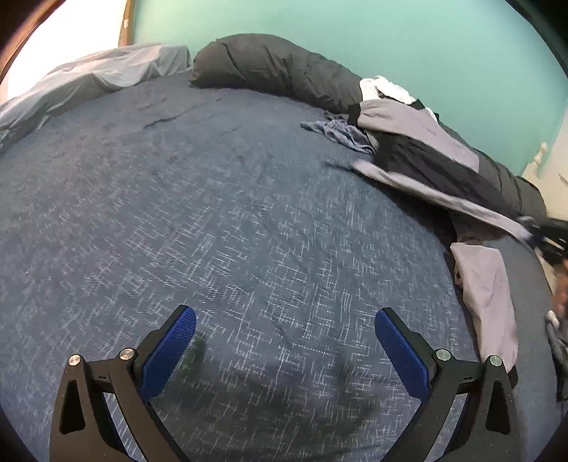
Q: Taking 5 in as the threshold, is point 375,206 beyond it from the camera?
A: yes
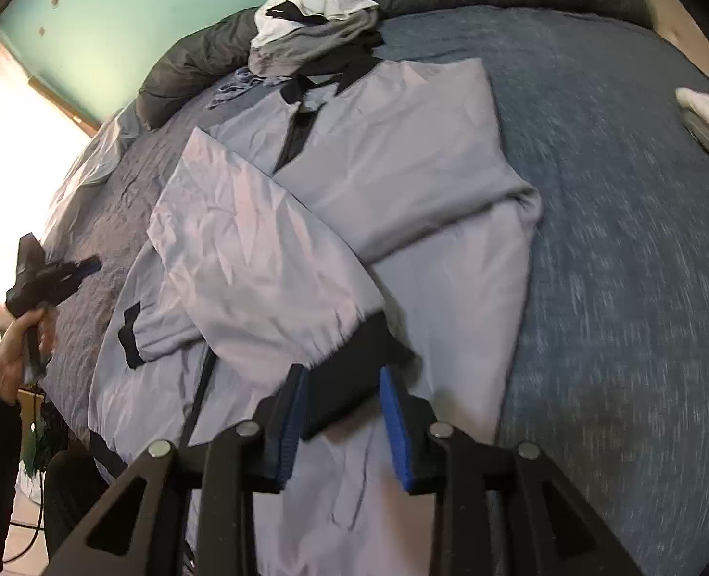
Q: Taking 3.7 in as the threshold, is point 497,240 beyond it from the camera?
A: yes
